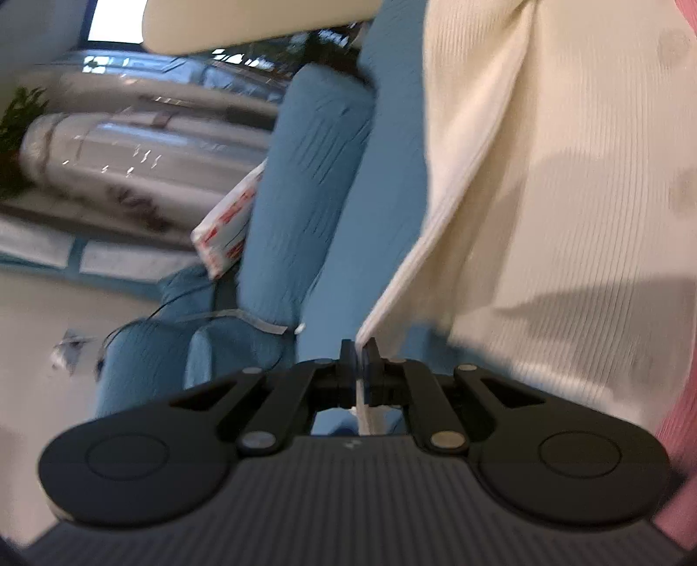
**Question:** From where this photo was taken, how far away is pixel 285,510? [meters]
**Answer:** 0.041 meters.

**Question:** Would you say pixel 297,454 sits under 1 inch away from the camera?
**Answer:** Nope.

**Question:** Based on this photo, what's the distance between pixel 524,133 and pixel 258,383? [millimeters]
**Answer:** 150 millimeters.

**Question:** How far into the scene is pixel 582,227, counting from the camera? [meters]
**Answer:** 0.106 meters.

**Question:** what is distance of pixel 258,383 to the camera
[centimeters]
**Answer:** 8.3 centimeters.

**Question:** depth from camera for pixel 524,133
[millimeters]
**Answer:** 124 millimeters.

